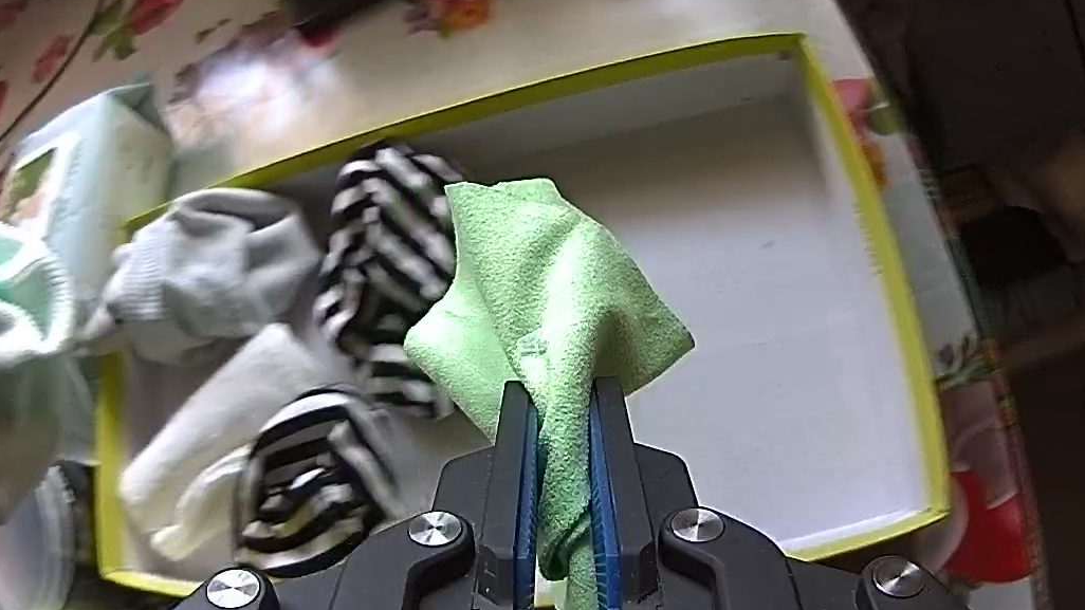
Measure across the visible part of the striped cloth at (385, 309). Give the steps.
Physical span: about 8.4 cm
Edge pixels: (381, 401), (393, 142)
Span in the image = sqrt((393 - 381)^2 + (401 - 142)^2) = 259 px
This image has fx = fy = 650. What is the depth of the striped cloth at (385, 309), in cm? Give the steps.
Depth = focal length * physical span / span in the image = 650 * 8.4 / 259 = 21.1 cm
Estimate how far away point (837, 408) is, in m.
0.174
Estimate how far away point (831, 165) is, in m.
0.191
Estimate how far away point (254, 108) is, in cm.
29.5
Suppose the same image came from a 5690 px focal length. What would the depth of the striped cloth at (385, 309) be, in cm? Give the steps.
Depth = focal length * physical span / span in the image = 5690 * 8.4 / 259 = 184.5 cm
